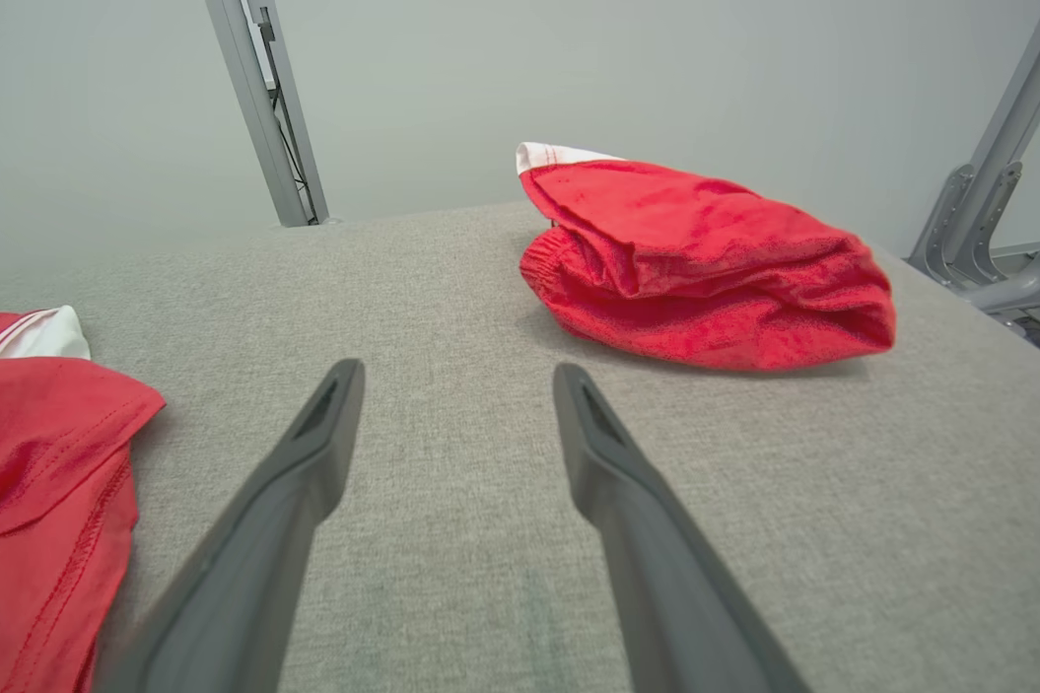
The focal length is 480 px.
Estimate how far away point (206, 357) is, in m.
0.244
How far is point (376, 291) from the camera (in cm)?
28.3
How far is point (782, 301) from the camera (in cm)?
19.9
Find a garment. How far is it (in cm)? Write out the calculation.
Location: (683, 269)
Endpoints: (537, 237), (893, 309)
Size in the image = sqrt((893 - 537)**2 + (309 - 237)**2) = 363 px
Actual size ~ 14.6 cm
Depth = focal length * actual size / size in the image = 480 * 14.6 / 363 = 19.3 cm
